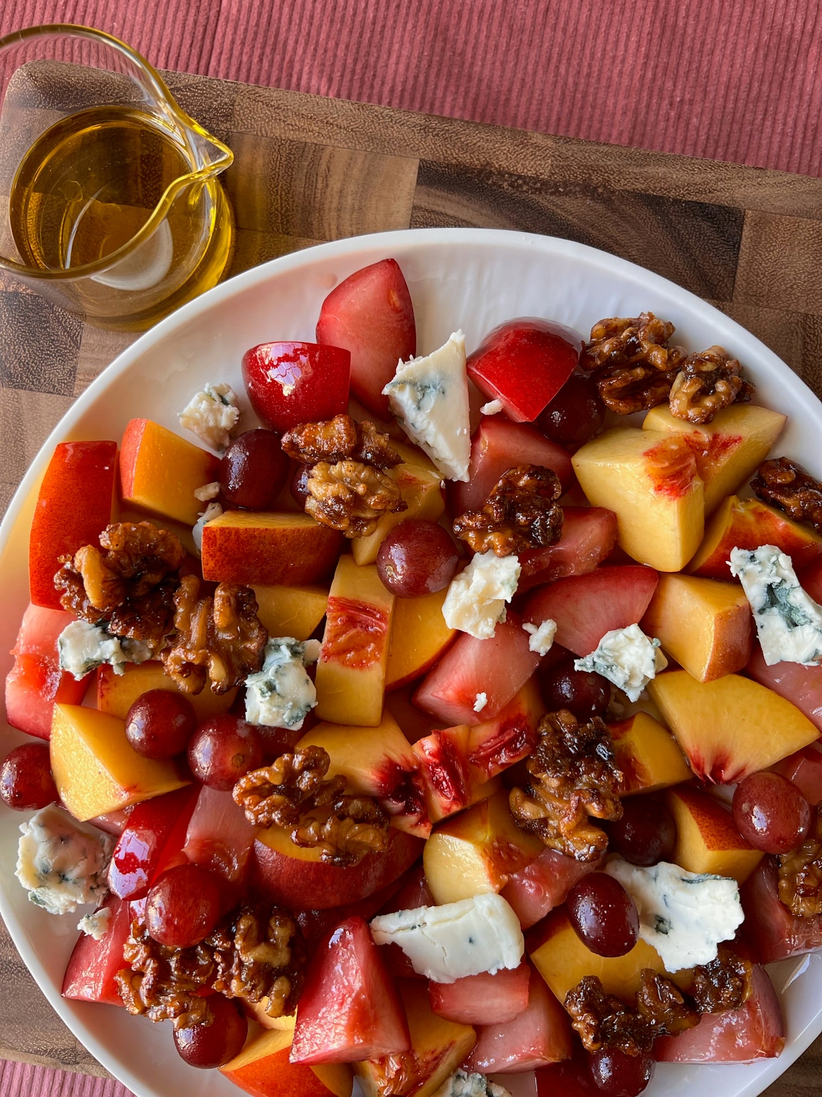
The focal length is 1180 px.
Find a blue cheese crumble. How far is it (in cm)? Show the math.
Pixel: (455, 937)
Edge pixels: (372, 936), (523, 939)
Span in pixels = sqrt((523 - 372)^2 + (939 - 936)^2) = 151 px
Real span ≈ 3.9 cm
Depth = focal length * real span / span in pixels = 1180 * 3.9 / 151 = 30.5 cm
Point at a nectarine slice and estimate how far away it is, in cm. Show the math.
Pixel: (68, 510)
Edge pixels: (35, 605), (97, 442)
Span in pixels = sqrt((97 - 35)^2 + (605 - 442)^2) = 174 px
Real span ≈ 4.6 cm
Depth = focal length * real span / span in pixels = 1180 * 4.6 / 174 = 31.2 cm
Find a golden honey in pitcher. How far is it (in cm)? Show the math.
Pixel: (114, 207)
Edge pixels: (35, 141), (208, 287)
Span in pixels = sqrt((208 - 35)^2 + (287 - 141)^2) = 226 px
Real span ≈ 6.5 cm
Depth = focal length * real span / span in pixels = 1180 * 6.5 / 226 = 33.9 cm
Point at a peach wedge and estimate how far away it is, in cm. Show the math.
Pixel: (355, 646)
Edge pixels: (349, 723), (359, 567)
Span in pixels = sqrt((359 - 349)^2 + (723 - 567)^2) = 156 px
Real span ≈ 4.1 cm
Depth = focal length * real span / span in pixels = 1180 * 4.1 / 156 = 31.0 cm
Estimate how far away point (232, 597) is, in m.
0.31
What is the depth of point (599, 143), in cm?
34.3
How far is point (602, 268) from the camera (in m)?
0.32
